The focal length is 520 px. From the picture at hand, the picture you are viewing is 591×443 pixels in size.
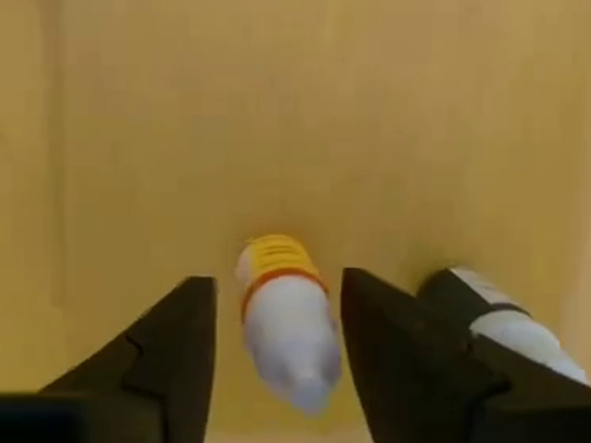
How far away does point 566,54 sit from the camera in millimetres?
118

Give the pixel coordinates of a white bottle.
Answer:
[507, 333]

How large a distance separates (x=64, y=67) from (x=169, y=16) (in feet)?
0.081

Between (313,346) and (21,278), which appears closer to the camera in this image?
(313,346)

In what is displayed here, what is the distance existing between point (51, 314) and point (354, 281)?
7.1 centimetres

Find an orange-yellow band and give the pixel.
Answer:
(281,257)

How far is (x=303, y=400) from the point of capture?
0.293 feet

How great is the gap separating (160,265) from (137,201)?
16mm

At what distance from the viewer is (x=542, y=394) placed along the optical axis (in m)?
0.063

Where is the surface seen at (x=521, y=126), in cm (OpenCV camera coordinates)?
(5.0, -2.1, 12.1)

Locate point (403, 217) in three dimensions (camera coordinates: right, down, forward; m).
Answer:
(0.024, -0.001, 0.123)

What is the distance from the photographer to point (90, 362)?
0.208 ft

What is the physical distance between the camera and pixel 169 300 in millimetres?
86

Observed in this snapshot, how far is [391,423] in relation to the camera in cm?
8.5

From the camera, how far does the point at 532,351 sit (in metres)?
0.096

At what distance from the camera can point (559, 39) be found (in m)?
0.117

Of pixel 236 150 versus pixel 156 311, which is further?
pixel 236 150

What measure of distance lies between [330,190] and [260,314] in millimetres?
36

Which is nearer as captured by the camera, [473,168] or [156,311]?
[156,311]
